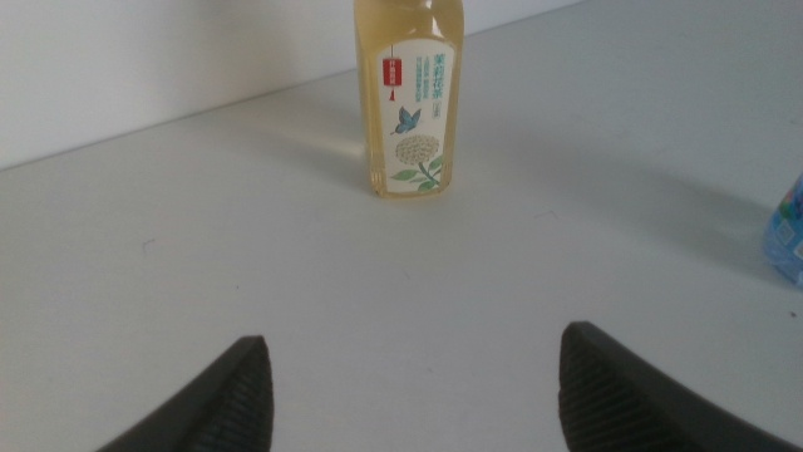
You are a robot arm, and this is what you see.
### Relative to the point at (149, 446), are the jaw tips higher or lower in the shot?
higher

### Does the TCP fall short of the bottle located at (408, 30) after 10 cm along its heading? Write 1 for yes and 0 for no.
1

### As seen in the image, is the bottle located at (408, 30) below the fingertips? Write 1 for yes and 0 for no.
0

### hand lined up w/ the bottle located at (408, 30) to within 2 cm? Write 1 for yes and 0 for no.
0

